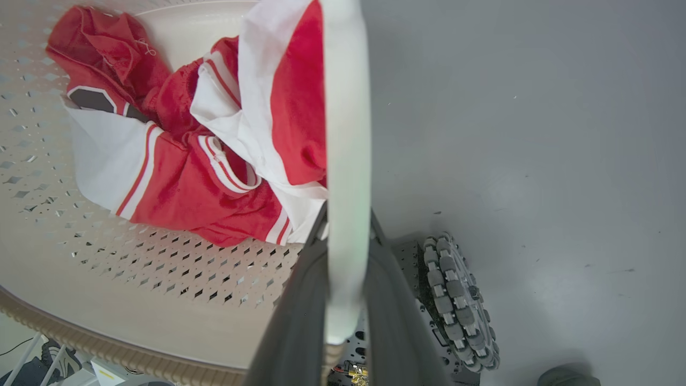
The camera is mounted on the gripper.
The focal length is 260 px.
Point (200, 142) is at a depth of 0.194 m.
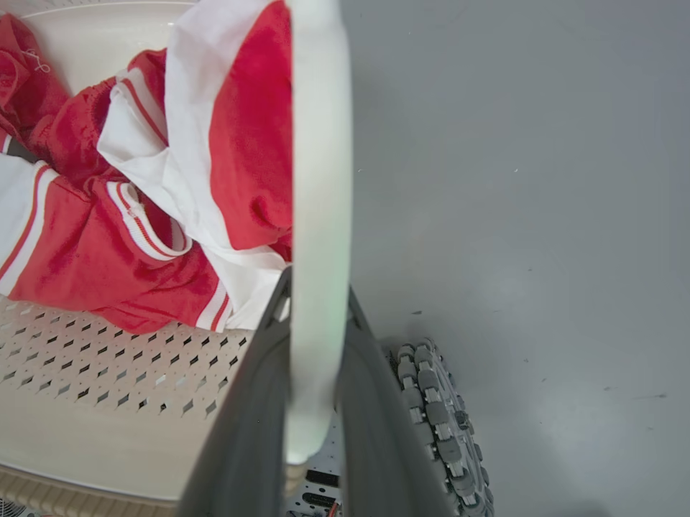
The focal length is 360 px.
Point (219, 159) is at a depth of 0.152 m.
